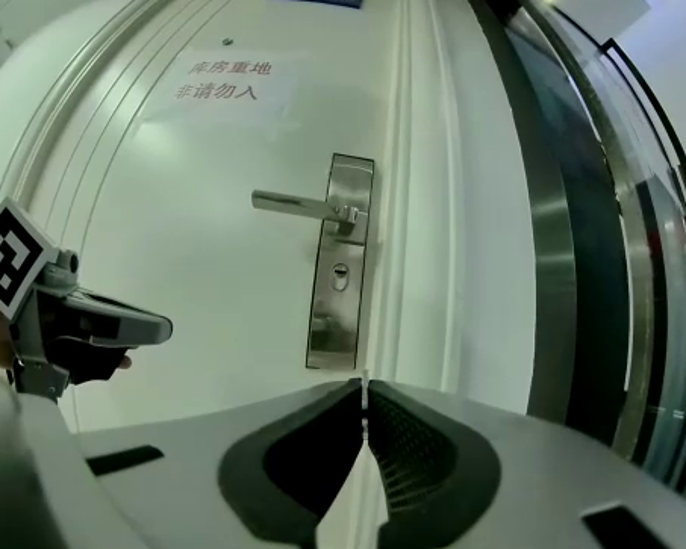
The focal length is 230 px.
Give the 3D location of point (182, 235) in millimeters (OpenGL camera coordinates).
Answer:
(-248, 60, -317)

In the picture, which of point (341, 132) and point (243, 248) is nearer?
point (243, 248)

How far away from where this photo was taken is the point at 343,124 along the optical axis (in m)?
0.37

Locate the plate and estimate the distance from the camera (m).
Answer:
(338, 262), 0.323 m

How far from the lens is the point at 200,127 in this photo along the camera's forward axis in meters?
0.34

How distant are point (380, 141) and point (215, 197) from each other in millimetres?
294

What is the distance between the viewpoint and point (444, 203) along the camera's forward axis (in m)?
0.31

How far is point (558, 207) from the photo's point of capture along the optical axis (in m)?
0.30

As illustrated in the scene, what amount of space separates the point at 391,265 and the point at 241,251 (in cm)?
21.7

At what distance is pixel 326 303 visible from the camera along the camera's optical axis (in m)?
0.32

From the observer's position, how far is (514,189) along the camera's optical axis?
358mm

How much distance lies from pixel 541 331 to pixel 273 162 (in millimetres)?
540

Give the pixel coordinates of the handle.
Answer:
(302, 204)

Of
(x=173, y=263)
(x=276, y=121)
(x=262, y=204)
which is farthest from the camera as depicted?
(x=276, y=121)

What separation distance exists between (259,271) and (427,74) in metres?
0.50

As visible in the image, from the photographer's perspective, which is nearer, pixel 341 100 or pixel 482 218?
pixel 482 218

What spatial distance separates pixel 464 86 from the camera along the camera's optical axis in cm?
38.3

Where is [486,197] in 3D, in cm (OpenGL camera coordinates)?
(25.0, 13.7, -34.4)

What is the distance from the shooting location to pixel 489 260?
1.074ft
